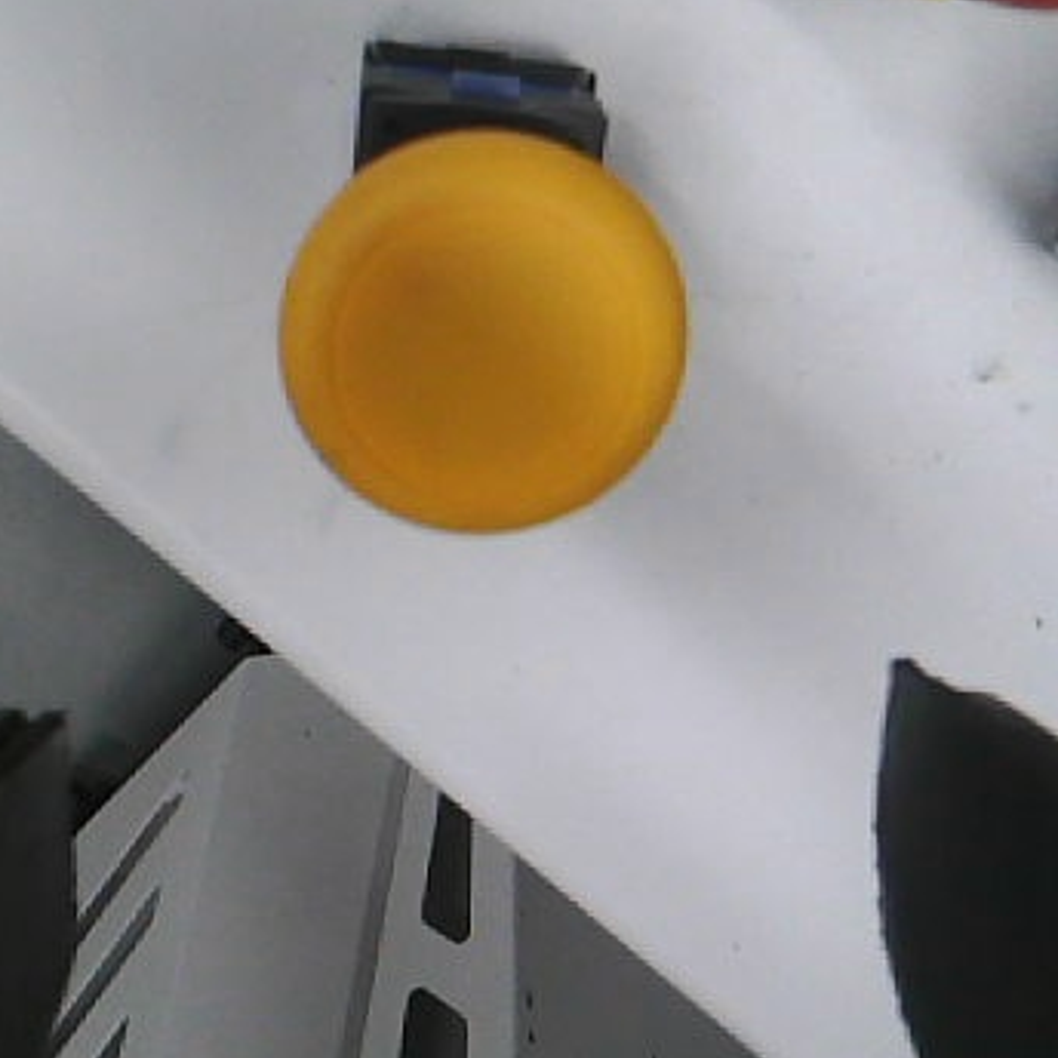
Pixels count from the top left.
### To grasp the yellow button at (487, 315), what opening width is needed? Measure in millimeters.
~37 millimeters

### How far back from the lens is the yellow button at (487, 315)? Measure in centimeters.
~13.7 centimeters

